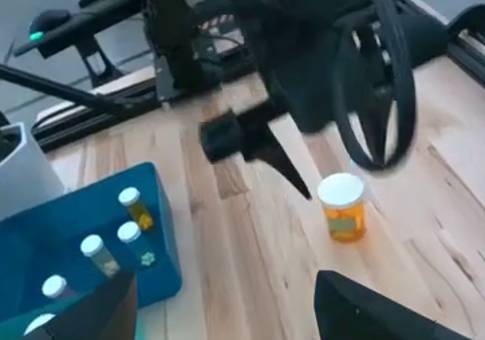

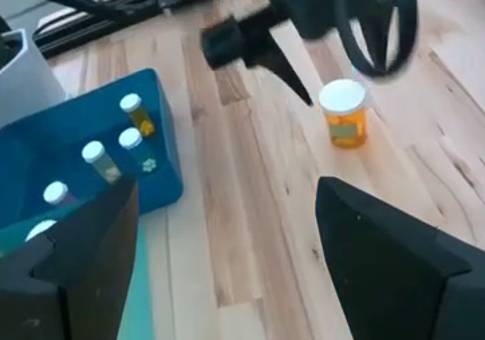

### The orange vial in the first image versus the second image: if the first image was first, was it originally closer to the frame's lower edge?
yes

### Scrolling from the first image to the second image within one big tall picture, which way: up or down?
down

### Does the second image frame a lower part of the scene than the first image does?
yes

